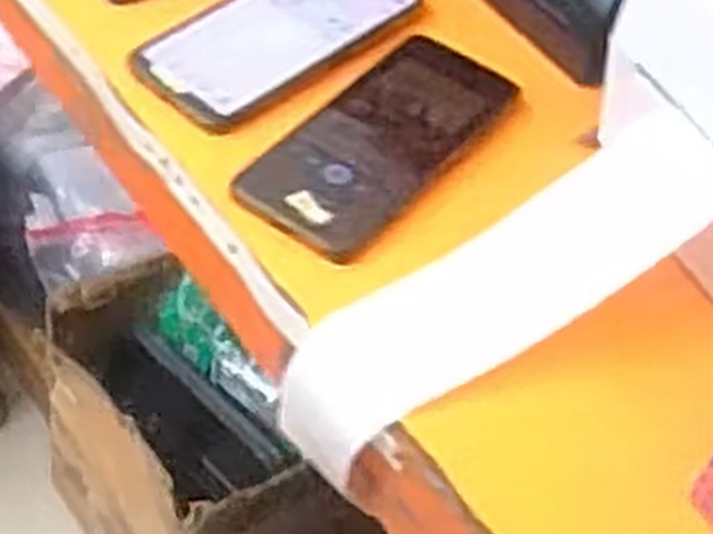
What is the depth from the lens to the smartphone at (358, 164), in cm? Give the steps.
Opposite edges: (281, 231), (469, 59)
Actual size across the line of sight ≈ 13.8 cm
Size in the image = √((469 − 281)² + (231 − 59)²) = 255 px
Focal length ≈ 1210 px
Distance = focal length × actual size ÷ size in the image = 1210 × 13.8 ÷ 255 = 65.5 cm
